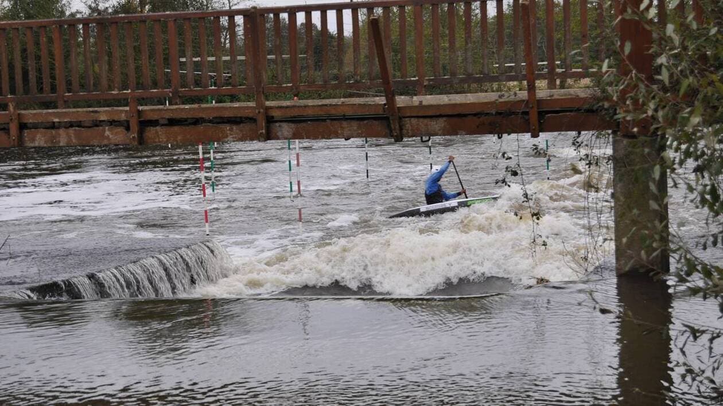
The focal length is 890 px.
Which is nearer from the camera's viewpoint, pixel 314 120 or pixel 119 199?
pixel 314 120

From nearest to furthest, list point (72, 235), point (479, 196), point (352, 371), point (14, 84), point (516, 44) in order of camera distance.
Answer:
point (352, 371) < point (516, 44) < point (72, 235) < point (479, 196) < point (14, 84)

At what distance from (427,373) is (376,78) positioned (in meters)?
3.35

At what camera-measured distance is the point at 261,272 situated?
40.8 feet

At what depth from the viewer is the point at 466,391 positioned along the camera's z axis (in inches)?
230

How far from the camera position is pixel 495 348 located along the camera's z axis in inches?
268

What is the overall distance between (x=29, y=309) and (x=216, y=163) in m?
19.4

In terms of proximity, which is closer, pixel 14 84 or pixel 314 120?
pixel 314 120

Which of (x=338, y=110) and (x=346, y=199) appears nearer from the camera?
(x=338, y=110)

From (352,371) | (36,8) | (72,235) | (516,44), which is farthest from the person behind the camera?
(36,8)

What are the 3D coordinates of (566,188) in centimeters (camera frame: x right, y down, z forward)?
(438, -31, 1917)

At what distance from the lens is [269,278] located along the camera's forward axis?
12.0m

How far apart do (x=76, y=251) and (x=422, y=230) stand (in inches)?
230

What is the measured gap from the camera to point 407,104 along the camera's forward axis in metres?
8.52

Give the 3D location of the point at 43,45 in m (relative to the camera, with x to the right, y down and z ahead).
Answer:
(-3.04, -1.51, 8.56)

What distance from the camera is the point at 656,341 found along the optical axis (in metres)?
6.65

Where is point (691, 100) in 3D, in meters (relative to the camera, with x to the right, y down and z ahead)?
(1.79, -0.56, 4.86)

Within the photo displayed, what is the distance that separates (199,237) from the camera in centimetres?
1534

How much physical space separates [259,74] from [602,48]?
3121 mm

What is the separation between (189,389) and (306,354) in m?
1.12

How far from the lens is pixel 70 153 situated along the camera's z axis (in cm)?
3189

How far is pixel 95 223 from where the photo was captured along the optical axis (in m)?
16.7

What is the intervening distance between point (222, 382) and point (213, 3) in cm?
3239
